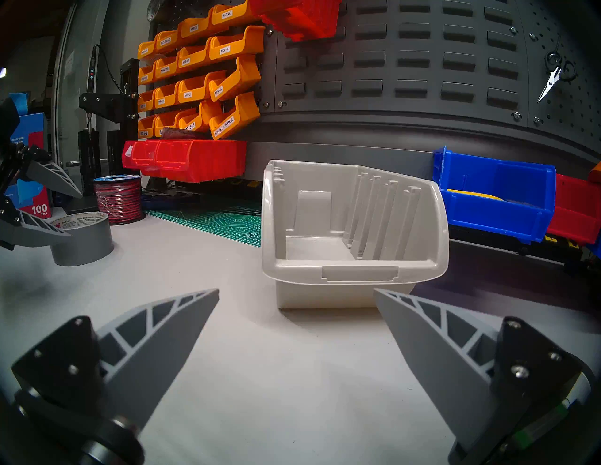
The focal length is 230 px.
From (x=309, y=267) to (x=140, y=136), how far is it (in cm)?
67.0

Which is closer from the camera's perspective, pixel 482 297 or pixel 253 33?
pixel 482 297

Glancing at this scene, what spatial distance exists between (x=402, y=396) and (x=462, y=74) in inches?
17.12

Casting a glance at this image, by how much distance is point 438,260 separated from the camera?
17.1 centimetres

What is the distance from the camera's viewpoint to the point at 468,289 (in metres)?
0.258

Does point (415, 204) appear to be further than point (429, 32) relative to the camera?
No

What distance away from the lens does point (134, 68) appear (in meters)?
0.475

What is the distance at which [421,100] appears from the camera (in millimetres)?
339

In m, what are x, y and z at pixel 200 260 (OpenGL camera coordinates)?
(-0.126, -0.040, -0.295)

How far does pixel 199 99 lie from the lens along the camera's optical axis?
17.76 inches

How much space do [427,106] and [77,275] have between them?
0.550m

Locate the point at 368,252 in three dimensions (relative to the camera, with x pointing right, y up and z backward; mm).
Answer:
(92, -27, -288)

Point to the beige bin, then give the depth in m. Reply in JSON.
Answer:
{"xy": [355, 275], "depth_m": 0.169}

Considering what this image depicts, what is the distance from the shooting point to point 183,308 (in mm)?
80

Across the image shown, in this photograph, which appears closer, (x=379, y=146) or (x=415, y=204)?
(x=415, y=204)

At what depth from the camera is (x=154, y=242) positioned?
0.340 meters

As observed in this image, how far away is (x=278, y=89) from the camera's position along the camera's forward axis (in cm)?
44.9
